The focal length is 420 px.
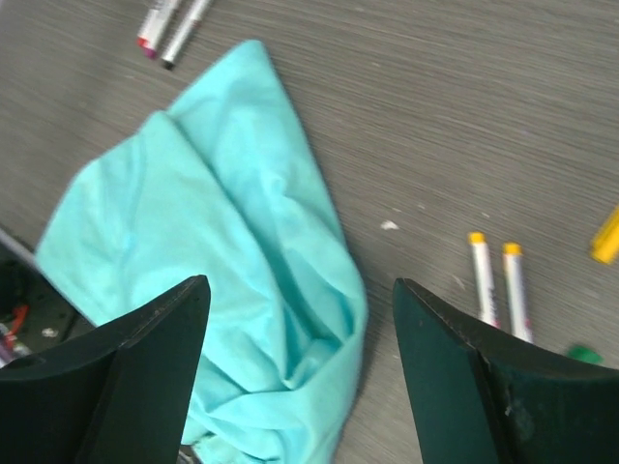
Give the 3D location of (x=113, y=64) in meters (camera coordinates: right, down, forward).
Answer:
(-0.209, -0.179, 0.444)

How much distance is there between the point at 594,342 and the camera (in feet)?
0.85

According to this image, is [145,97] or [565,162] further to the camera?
[145,97]

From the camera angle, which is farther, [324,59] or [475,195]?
[324,59]

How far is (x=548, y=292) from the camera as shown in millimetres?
272

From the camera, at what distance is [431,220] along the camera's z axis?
1.002ft

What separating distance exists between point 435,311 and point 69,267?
1.334ft

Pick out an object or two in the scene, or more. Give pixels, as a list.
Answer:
- green cap (585,355)

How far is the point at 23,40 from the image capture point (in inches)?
19.98

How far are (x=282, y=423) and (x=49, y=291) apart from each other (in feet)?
0.98

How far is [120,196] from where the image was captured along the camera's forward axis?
1.215 ft

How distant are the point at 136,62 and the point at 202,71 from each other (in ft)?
0.29

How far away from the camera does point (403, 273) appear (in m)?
0.31

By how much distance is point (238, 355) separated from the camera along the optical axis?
31.0cm

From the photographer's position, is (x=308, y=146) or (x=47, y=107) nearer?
(x=308, y=146)

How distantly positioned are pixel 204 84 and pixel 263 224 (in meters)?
0.15

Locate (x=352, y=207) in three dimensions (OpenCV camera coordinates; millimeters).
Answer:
(34, -19, 329)

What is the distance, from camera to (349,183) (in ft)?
1.09
